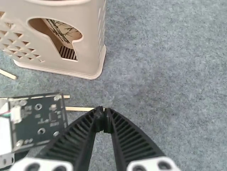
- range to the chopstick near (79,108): 24.4 cm
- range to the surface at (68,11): 11.9 cm
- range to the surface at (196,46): 29.4 cm
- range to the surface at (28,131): 11.7 cm
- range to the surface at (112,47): 28.1 cm
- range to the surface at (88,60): 20.3 cm
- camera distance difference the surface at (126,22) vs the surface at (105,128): 17.6 cm
